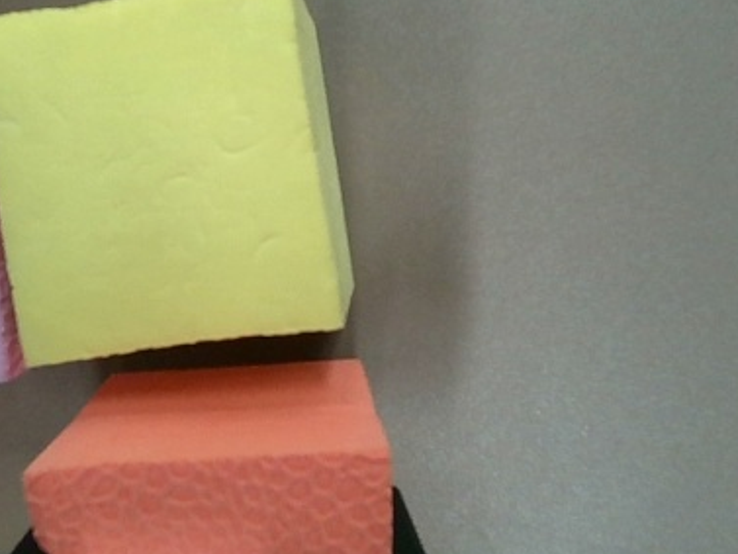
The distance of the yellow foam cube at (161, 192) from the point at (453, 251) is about 8 centimetres.
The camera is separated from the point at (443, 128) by 19 centimetres.
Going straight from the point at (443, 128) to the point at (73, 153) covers 9 centimetres.
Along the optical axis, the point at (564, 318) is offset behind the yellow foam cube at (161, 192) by 6 centimetres.
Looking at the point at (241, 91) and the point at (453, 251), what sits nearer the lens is the point at (241, 91).
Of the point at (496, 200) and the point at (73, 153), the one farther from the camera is the point at (496, 200).
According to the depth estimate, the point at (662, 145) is 19 centimetres from the camera.
